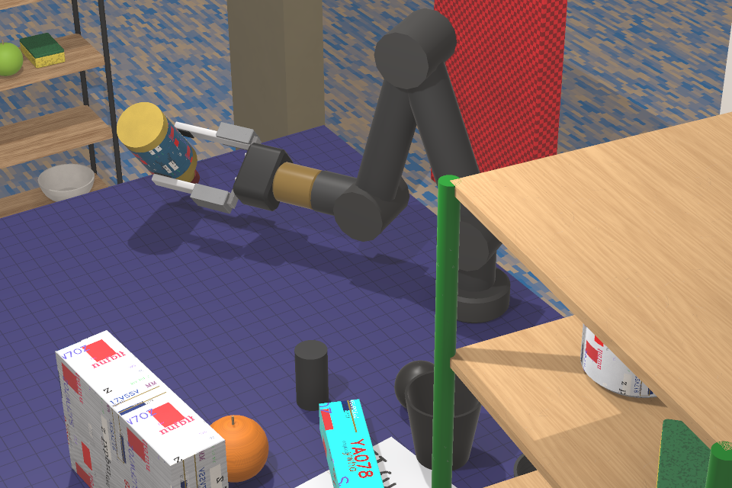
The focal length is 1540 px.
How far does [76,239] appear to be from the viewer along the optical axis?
6.479 feet

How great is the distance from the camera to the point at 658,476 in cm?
105.4

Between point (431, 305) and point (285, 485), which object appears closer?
point (285, 485)

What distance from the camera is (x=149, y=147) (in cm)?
188.6

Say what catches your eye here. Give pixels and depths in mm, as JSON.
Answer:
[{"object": "bottle", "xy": [157, 142], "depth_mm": 1888}, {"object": "box", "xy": [132, 423], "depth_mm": 1420}]

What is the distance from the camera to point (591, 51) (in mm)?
3898

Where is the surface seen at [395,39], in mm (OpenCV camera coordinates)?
(32, -222, 1669)

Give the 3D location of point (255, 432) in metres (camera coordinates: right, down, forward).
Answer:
(-0.112, 0.191, 1.555)

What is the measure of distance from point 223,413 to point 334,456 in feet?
0.565

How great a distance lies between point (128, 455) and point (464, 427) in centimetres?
34.0

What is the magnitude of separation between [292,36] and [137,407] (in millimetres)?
1295

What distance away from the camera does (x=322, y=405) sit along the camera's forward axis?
162.5 centimetres

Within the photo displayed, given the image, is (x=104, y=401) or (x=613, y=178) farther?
(x=104, y=401)

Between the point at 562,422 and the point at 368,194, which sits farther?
the point at 368,194

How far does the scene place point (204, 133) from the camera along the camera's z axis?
1.951 m

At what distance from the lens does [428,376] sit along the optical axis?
1.600 meters

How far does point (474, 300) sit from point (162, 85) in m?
2.106

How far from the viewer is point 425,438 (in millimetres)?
1564
